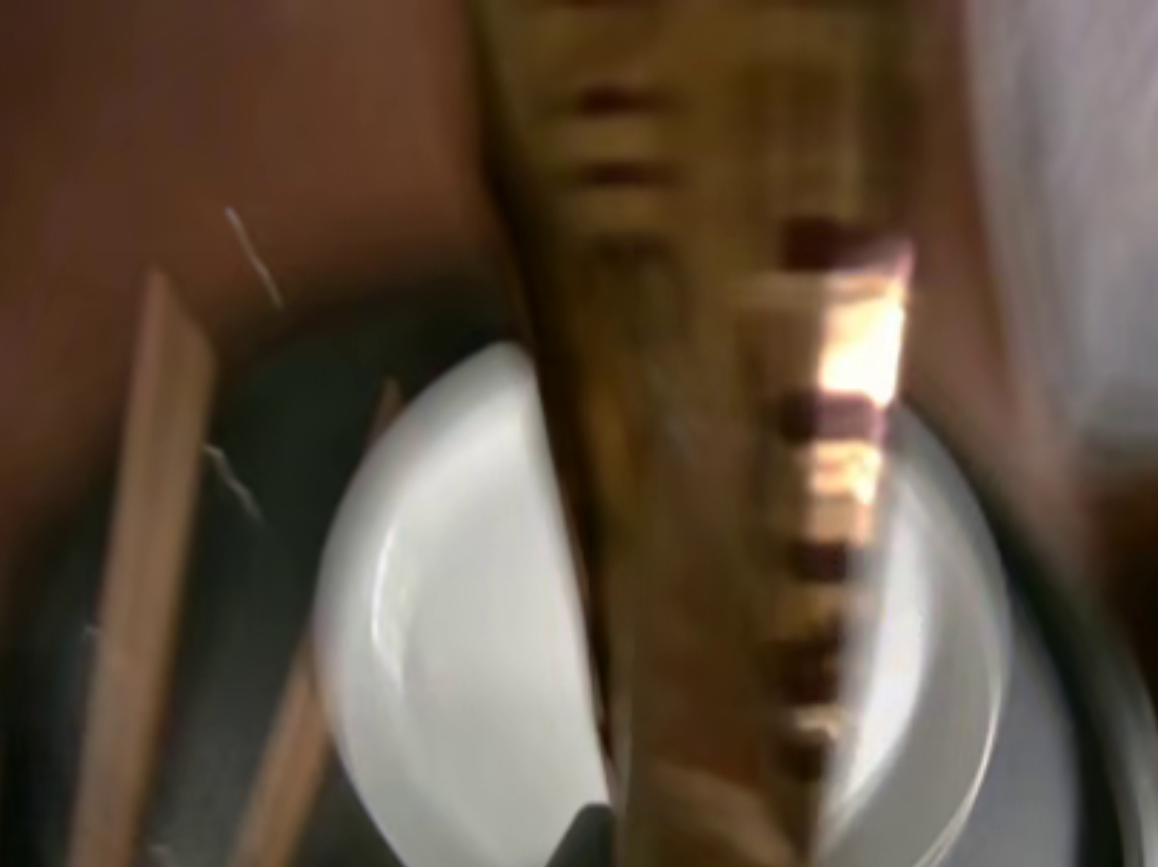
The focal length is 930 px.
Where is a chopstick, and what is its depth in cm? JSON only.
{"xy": [172, 359], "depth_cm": 25.9}
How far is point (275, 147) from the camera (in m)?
0.248
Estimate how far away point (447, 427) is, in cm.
25.2
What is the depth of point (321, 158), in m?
0.248
